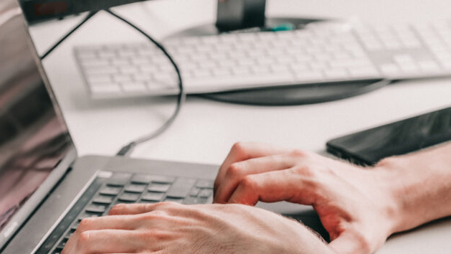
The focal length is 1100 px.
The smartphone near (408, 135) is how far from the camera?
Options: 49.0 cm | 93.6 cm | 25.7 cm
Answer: 93.6 cm
